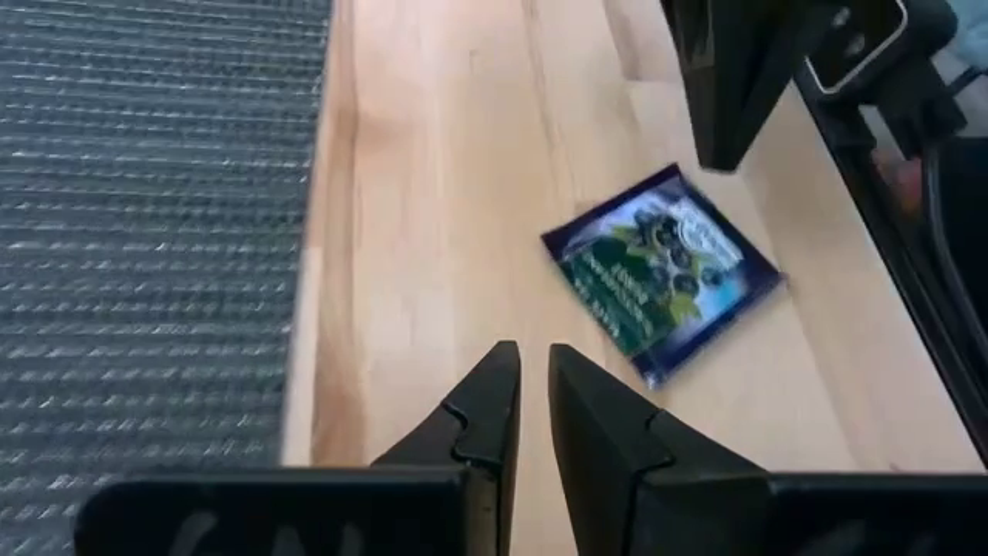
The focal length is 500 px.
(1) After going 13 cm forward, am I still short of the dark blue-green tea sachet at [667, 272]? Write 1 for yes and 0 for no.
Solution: 0
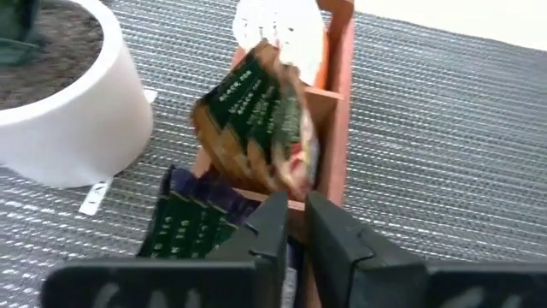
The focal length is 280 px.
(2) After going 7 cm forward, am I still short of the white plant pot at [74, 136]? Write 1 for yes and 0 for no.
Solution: 0
